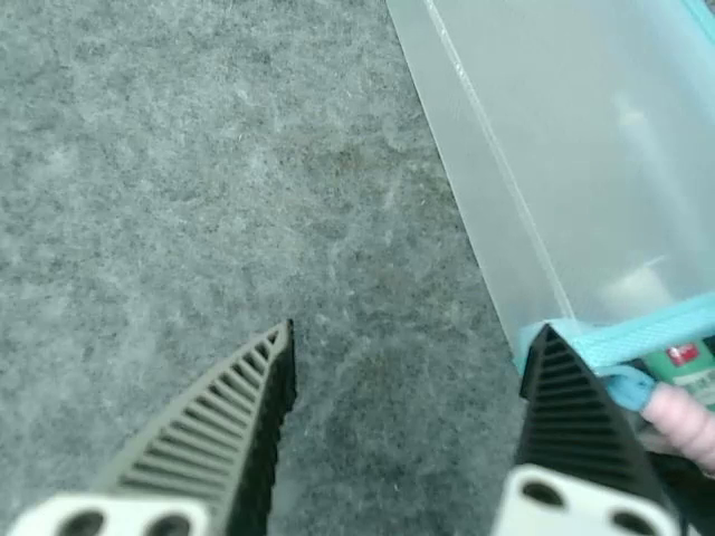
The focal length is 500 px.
Can you tell if the spot at pixel [515, 324] is more than 0.38 m away from the camera? Format: JSON
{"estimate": false}

In this picture, how far from the camera is the spot at pixel [106, 124] in meters? Format: JSON
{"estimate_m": 0.163}

The spot at pixel [631, 39] is how far from the camera in meters? Format: JSON
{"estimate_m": 0.228}

